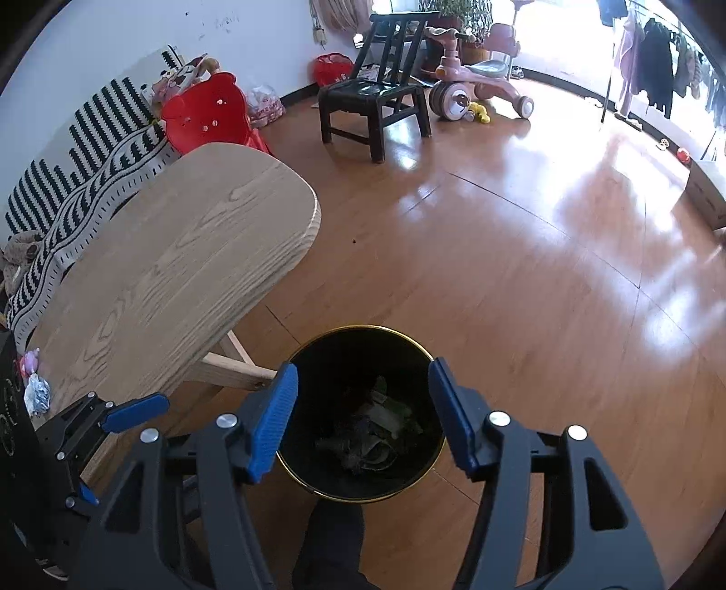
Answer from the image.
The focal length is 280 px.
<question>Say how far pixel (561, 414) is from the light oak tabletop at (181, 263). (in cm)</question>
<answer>76.8 cm</answer>
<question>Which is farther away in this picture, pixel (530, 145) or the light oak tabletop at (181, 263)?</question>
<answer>pixel (530, 145)</answer>
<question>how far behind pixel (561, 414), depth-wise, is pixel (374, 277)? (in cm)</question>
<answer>27.6 cm</answer>
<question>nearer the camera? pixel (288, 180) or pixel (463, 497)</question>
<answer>pixel (288, 180)</answer>
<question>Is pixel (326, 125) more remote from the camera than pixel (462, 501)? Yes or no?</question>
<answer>yes</answer>
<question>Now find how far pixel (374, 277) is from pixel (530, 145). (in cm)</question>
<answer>108.9 cm</answer>
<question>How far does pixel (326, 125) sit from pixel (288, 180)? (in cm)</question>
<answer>110.6 cm</answer>
